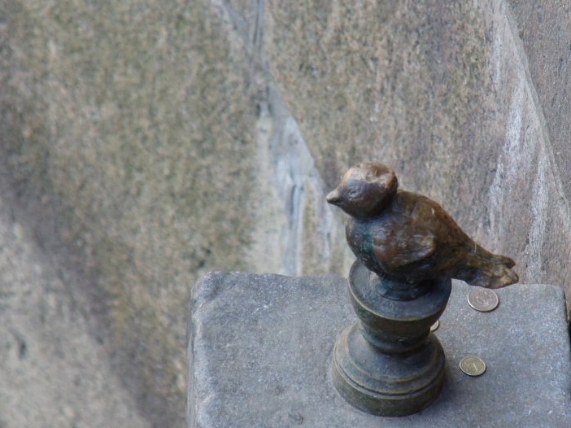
Estimate the true distance between the bronze pedestal at pixel x=390, y=347 and the bronze bird statue at pixel x=410, y=236. No need to be exact. Answer: Around 0.11 metres
Using depth, how far is pixel x=385, y=50 from pixel x=237, y=360? No need to be exact. Answer: Around 0.43 metres
how far away is the bronze pedestal from the camera in this shot
No need to be exact. Answer: Around 1.14 metres
How far away from the viewer does the bronze bird statue sit? No need to be exact. Answer: Around 1.07 metres
Give me the depth of pixel x=444, y=91. No need to be exact. Answer: Around 1.44 metres
Quick one: pixel x=254, y=377 or pixel x=385, y=50, which is farther out from the camera? Answer: Pixel x=385, y=50
